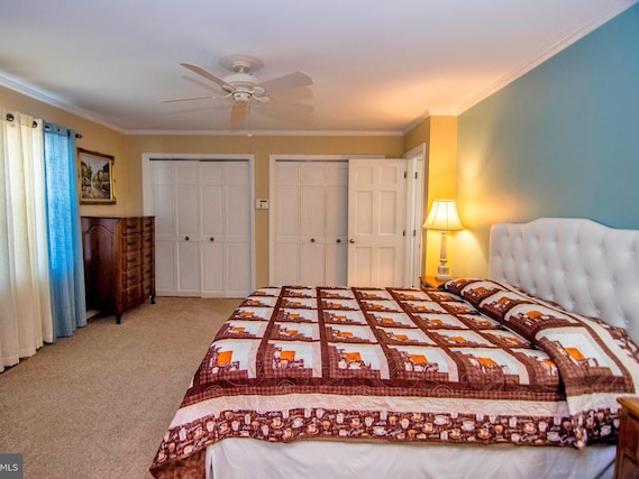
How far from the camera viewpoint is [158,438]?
1937 millimetres

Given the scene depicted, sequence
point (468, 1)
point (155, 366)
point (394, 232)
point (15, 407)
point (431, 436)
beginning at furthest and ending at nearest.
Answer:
point (394, 232) → point (155, 366) → point (15, 407) → point (468, 1) → point (431, 436)

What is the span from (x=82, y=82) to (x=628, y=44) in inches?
144

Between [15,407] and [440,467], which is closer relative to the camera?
[440,467]

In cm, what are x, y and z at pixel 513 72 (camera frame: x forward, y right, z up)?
(263, 141, 122)

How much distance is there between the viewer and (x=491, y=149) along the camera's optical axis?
9.76 ft

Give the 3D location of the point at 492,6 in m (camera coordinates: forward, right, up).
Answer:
(1.82, 0.87, 1.18)

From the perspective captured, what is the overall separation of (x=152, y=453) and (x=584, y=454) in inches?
80.4

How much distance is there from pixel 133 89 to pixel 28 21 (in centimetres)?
111

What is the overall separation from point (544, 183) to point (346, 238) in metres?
2.71

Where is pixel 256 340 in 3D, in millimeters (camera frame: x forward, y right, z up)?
(1717, -312, -498)

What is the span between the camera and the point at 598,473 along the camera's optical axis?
1.57 meters

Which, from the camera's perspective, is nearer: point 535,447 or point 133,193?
point 535,447

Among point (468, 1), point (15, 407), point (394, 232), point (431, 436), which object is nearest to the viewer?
point (431, 436)

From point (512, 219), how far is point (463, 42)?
4.27 feet

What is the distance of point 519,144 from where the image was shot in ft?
8.55

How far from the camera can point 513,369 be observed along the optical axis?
60.3 inches

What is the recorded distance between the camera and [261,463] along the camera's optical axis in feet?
4.94

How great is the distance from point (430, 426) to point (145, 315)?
11.6 ft

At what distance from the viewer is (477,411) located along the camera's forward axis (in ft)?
4.94

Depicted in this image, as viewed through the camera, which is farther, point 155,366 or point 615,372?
point 155,366

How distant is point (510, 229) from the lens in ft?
8.59

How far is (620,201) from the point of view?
184 cm
